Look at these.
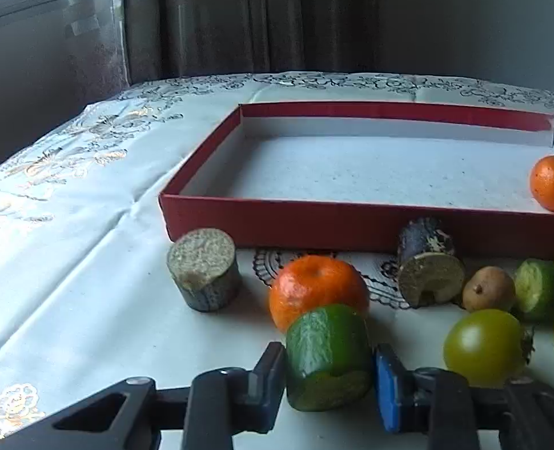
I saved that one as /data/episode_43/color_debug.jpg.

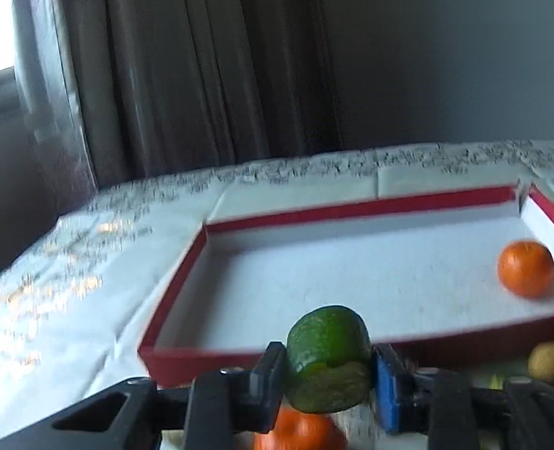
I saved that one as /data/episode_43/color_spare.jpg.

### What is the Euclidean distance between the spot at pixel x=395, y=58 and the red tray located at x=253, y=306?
approximately 105.7cm

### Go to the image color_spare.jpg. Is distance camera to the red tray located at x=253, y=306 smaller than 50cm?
yes

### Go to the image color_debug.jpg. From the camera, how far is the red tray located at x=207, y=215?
approximately 24.5cm

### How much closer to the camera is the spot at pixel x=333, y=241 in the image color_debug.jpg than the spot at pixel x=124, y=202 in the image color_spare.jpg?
38.9cm

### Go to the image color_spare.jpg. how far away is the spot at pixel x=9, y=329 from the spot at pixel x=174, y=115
approximately 59.7cm

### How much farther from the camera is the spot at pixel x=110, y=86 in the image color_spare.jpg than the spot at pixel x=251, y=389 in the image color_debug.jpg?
63.8cm

